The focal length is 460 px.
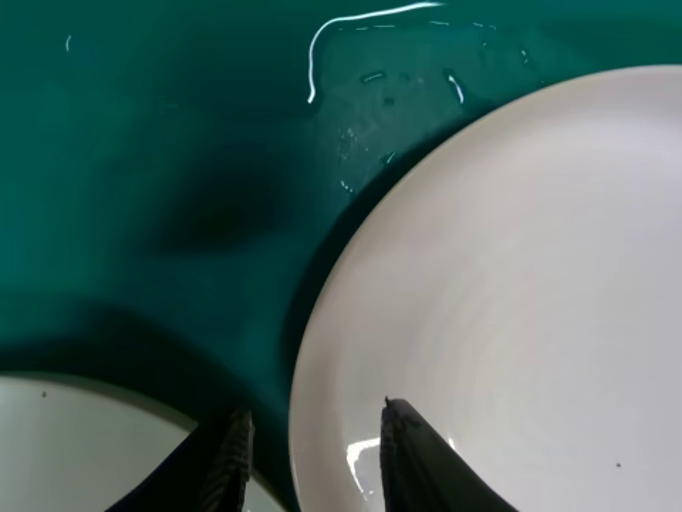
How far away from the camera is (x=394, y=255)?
0.138 m

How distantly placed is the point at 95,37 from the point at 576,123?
134 millimetres

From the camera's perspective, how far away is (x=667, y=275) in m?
0.147

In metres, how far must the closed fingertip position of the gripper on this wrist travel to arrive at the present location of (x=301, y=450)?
0.051

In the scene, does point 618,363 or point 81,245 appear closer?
point 81,245

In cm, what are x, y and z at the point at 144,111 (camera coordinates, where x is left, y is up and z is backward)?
(5.4, 4.0, -12.3)

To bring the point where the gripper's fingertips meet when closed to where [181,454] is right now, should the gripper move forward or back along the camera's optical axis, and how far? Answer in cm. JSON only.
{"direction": "back", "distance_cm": 2.8}

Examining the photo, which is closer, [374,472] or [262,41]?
[262,41]

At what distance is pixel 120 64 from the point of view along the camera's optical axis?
120mm

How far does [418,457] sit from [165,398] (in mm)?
97

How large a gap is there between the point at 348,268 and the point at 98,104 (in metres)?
0.083

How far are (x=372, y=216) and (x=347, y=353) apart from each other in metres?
0.042

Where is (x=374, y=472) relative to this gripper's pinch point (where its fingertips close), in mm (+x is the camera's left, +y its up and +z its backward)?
(-17, -36, -53)

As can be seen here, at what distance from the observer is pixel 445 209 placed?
13.5cm

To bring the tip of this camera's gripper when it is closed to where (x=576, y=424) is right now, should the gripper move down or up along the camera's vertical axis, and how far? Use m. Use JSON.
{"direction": "down", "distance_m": 0.021}

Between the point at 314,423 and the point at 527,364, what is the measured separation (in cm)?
7.0

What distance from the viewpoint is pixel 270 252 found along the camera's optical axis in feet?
0.442

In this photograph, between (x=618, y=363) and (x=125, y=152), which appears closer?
(x=125, y=152)

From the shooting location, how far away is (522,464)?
15.6 cm

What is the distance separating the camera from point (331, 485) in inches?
5.65

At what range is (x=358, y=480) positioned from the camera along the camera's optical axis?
148 mm

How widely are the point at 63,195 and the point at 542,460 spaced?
0.560 feet

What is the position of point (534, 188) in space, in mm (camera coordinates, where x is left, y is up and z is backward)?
(-56, 20, -137)

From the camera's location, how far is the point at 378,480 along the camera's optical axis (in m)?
0.149

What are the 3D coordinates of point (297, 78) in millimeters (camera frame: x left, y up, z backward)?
(12, 49, -126)
